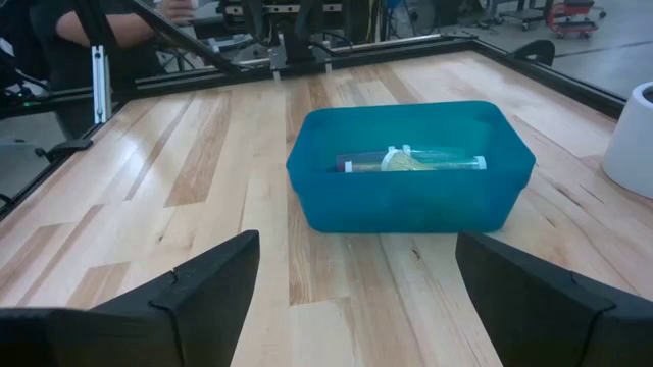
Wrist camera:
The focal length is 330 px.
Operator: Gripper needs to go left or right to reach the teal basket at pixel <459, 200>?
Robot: Right.
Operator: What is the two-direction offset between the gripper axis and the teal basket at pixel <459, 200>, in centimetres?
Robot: Right 8.9 centimetres / down 4.2 centimetres.
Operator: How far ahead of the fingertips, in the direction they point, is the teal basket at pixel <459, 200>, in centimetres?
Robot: 13.3 centimetres.
